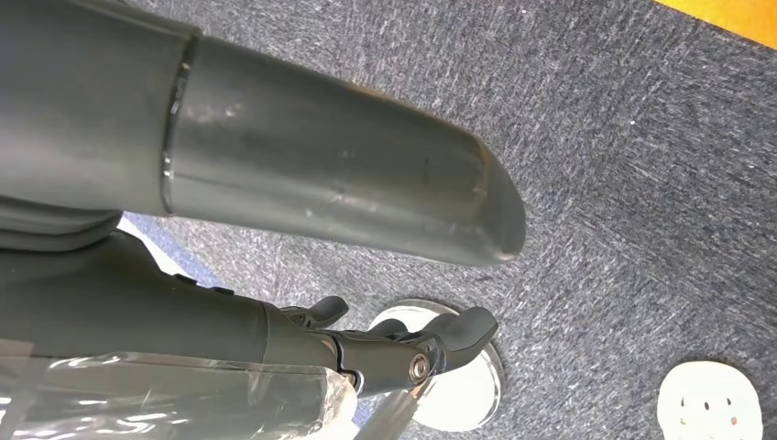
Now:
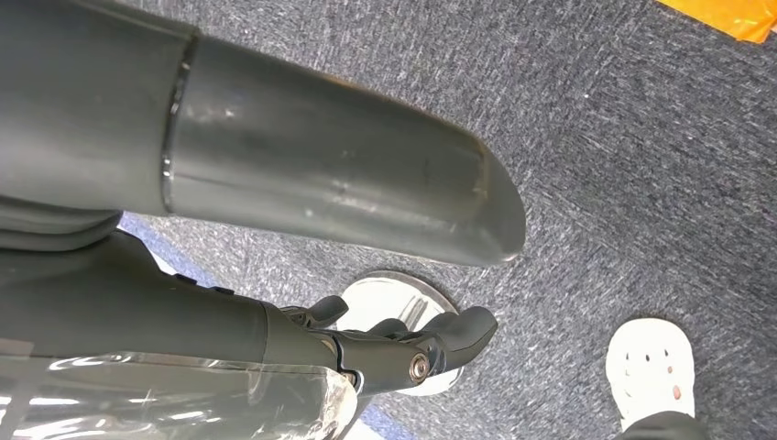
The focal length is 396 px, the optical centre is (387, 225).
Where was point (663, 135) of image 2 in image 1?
[720, 163]
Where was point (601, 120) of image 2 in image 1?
[649, 147]
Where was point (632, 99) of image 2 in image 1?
[684, 125]
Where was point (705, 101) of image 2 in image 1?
[768, 127]
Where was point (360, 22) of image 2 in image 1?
[395, 50]
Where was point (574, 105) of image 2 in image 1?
[618, 132]
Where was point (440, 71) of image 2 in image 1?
[476, 97]
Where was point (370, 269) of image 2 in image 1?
[401, 297]
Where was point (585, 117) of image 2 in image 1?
[631, 145]
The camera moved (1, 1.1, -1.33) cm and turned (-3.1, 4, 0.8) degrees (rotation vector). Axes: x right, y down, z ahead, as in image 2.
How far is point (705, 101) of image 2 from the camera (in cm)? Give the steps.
In image 1: (768, 127)
Lens distortion: small
With the camera's turn undone = (768, 127) rotated by (3.1, -4, -0.8) degrees = (722, 106)
Shift in x = 722 − 705 = 17 px
Pixels from centre = 722 − 387 = 335 px
Depth = (focal length × move right − pixels from centre × move ahead) ÷ shift = (396 × 1 − 335 × (-1.33)) ÷ 17 = (396 − (-445.55)) ÷ 17 = 841.55 ÷ 17 = 49.5 cm
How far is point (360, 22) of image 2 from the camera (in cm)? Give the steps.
In image 1: (395, 50)
Lens distortion: small
With the camera's turn undone = (395, 50) rotated by (3.1, -4, -0.8) degrees = (365, 24)
Shift in x = 365 − 360 = 5 px, too small to triangulate
Depth by eye ≈ 65.9 cm
